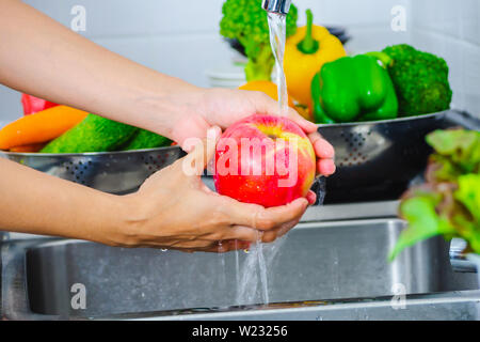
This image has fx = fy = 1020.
With the gripper opened to 100 mm, will the red apple at (265, 161) fit between the fingers? True or false?

True.

Set the gripper width for the green bell pepper at (353, 91): how wide is it? In mm, please. Answer in a sentence.

Side to side, the width of the green bell pepper at (353, 91) is about 80 mm.

Quick check: how far is the green bell pepper at (353, 91) from the yellow bell pepper at (308, 58)? In mm, please. Answer in a sentence.

The distance of the green bell pepper at (353, 91) from the yellow bell pepper at (308, 58) is about 98 mm.

